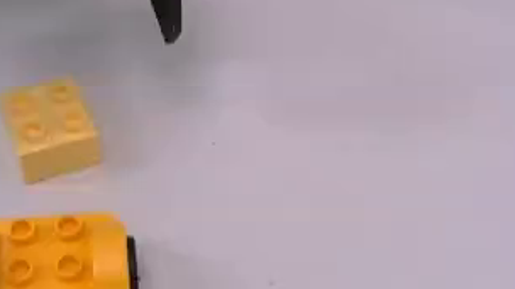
1. To grasp the yellow block near (46, 115), what opening width is needed? Report lengths in cm. No need to be exact. Leave out the unit.
3
